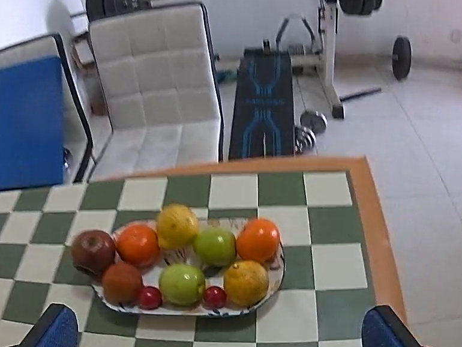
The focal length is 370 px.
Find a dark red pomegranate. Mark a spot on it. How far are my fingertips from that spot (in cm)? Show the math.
Where the fingertips would meet: at (220, 307), depth ≈ 12.9 cm
Dark red pomegranate: at (93, 251), depth ≈ 48.1 cm
Ahead = object depth − fingertip depth = 48.1 − 12.9 = 35.2 cm
Right of the fingertips ≈ -16.9 cm
Down from the fingertips ≈ 2.6 cm
Total distance = √(ahead² + right² + down²) = √(35.2² + (-16.9)² + 2.6²) = 39.1 cm
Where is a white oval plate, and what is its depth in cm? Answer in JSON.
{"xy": [278, 278], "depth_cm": 48.0}
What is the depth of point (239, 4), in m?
1.998
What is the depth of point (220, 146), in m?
1.213
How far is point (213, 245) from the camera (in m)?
0.500
